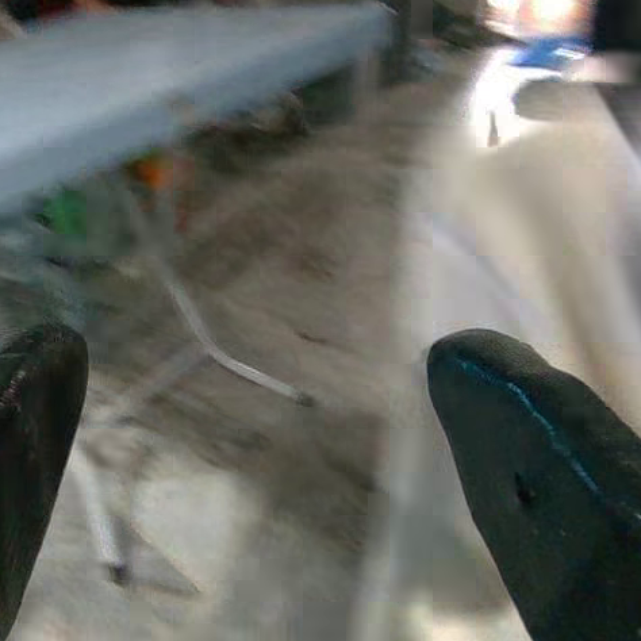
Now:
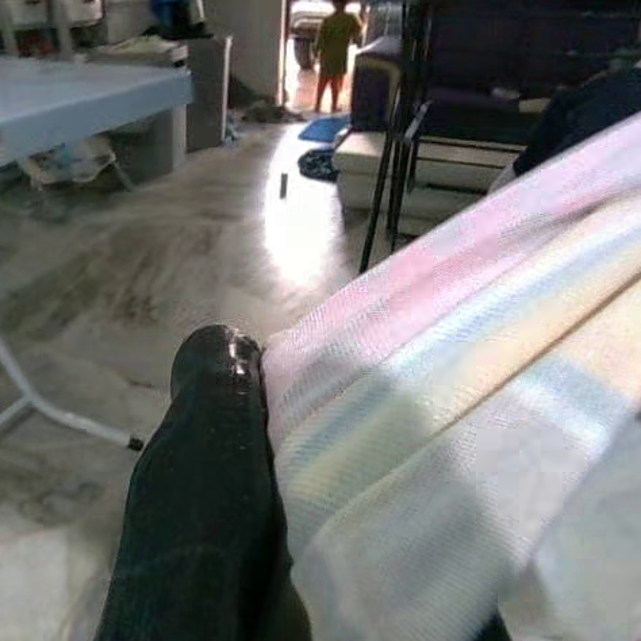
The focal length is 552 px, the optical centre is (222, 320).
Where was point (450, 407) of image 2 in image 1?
moved
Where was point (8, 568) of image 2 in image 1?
[183, 500]
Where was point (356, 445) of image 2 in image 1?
moved
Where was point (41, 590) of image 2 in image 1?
[210, 524]
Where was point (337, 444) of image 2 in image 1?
moved
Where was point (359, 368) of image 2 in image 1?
moved
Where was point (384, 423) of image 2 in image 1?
moved
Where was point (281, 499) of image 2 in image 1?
moved
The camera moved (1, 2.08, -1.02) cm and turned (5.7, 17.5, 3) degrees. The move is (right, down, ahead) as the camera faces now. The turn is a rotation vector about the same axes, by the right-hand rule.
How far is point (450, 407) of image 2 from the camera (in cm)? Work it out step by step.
Same point in image 1: it moved, so can't triangulate
Depth: about 6.0 cm
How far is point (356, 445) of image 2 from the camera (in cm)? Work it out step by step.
Same point in image 1: it moved, so can't triangulate
Depth: about 6.2 cm
